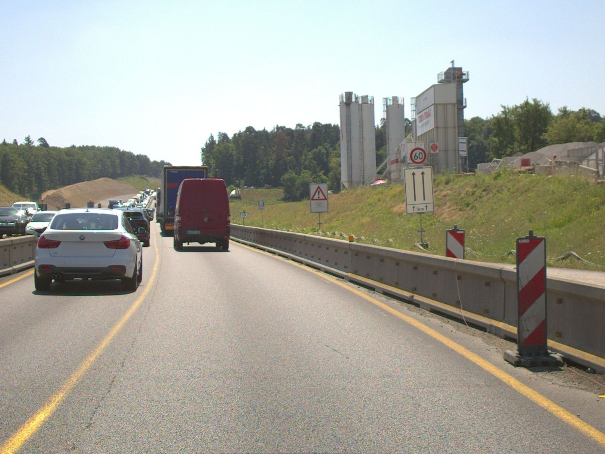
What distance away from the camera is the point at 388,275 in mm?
24020

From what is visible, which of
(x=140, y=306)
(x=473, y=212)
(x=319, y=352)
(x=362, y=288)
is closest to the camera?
(x=319, y=352)

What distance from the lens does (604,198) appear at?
5233cm

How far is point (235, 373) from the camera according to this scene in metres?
11.9

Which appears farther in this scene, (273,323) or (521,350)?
(273,323)

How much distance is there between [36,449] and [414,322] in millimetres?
9447

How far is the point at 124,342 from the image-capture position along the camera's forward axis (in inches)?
579

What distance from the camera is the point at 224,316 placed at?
59.8ft

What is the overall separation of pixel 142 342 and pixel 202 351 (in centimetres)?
110

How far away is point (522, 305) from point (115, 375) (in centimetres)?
522

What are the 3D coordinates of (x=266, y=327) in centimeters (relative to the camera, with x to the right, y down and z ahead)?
(-46, 125, 1637)

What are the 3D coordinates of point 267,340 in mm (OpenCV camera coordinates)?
(-398, 1291, 14833)

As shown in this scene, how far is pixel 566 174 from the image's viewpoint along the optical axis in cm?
6369

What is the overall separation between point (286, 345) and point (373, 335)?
1500mm

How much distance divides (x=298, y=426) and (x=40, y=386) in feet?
9.37

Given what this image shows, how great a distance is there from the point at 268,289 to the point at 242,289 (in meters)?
0.48

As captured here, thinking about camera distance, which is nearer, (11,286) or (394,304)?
(394,304)

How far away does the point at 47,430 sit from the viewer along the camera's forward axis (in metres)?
8.81

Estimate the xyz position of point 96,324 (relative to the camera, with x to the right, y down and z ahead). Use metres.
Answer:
(-2.65, 1.25, 16.65)

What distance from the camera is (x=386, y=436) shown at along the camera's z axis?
8.69 m

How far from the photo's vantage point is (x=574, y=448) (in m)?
8.22

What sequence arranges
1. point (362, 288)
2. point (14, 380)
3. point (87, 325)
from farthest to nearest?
point (362, 288), point (87, 325), point (14, 380)
